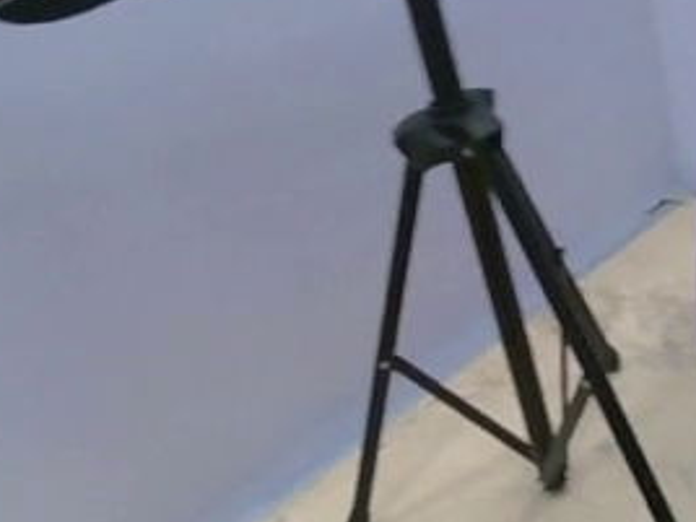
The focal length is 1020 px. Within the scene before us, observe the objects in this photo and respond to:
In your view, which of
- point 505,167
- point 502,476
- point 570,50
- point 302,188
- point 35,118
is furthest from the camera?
point 570,50

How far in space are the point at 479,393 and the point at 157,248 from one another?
0.29 m

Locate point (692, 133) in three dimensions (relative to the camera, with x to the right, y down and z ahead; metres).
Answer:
(0.348, -0.129, 1.016)

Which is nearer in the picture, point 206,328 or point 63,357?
point 63,357

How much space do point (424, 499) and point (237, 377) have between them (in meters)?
0.17

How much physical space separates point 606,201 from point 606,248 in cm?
4.8

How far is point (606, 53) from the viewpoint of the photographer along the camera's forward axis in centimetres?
96.3

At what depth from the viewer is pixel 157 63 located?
28.48 inches

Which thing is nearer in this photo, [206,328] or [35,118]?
[35,118]

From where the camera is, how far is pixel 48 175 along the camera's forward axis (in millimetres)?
697

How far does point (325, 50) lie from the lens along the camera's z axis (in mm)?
791

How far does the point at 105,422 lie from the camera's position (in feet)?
2.45

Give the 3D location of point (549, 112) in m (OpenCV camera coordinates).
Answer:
(0.185, -0.134, 0.939)

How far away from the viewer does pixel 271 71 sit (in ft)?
2.53

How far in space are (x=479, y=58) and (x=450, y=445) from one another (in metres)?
0.33

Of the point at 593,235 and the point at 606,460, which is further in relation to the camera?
the point at 593,235

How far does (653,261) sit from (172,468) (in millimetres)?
475

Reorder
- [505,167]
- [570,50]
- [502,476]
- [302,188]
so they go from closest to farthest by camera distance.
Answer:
[505,167] → [502,476] → [302,188] → [570,50]

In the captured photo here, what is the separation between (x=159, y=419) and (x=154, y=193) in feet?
0.55

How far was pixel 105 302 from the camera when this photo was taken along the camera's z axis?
733mm

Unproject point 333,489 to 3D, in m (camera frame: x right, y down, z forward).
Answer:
(-0.011, 0.181, 0.795)

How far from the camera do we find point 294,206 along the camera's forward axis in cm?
80.2

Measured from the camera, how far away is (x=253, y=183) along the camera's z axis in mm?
780
